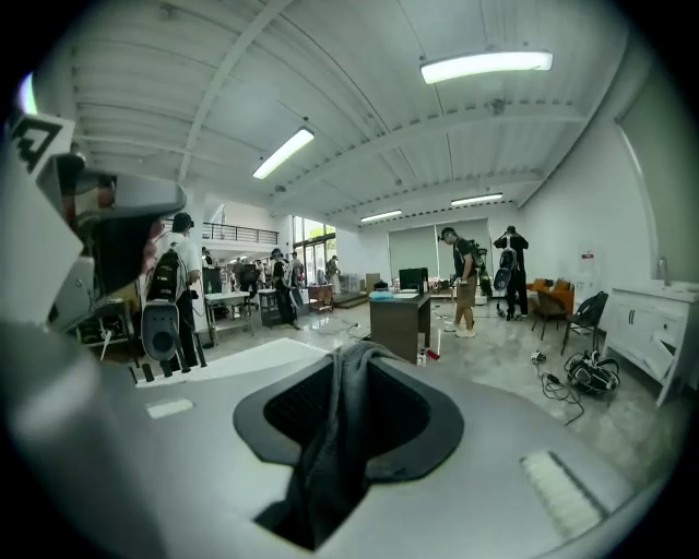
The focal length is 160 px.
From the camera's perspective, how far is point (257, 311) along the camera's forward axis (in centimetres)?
374.8

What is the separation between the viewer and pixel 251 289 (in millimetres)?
3356

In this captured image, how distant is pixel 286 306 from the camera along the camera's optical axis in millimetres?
2922

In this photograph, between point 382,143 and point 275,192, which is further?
point 275,192

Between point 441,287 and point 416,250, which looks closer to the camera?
point 441,287

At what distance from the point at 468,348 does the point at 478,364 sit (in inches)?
14.80

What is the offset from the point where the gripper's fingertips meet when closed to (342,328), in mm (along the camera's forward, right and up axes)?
(2885, -196, -939)

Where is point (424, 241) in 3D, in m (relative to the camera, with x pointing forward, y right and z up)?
(5.026, 2.297, 1.080)

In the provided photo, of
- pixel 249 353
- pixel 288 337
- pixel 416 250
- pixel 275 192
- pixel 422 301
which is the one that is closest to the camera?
pixel 249 353

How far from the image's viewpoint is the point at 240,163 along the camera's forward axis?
1934mm

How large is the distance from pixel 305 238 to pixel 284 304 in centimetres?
338.6

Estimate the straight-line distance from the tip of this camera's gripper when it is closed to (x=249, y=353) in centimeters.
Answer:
106.4

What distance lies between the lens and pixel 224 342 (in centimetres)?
212.7

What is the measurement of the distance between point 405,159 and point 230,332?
4264mm

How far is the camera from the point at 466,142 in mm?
1656

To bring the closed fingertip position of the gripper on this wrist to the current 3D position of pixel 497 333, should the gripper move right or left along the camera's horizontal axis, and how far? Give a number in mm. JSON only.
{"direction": "right", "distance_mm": 2124}

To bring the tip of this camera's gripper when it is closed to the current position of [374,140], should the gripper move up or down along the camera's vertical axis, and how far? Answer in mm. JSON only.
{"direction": "up", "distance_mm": 1849}

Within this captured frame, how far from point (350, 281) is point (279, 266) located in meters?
3.281

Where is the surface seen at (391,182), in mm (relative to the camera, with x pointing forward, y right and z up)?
(3018, 770, 1862)

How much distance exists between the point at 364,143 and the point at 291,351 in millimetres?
2530

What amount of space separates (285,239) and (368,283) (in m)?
3.448

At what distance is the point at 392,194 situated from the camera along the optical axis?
3.551 m

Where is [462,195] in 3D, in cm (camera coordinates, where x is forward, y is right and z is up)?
(324.2, 257.3, 186.9)

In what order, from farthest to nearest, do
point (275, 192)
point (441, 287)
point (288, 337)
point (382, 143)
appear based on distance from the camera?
point (441, 287), point (275, 192), point (288, 337), point (382, 143)

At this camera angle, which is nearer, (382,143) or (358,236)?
(382,143)

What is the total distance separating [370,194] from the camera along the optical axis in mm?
3538

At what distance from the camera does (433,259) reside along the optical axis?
16.351 ft
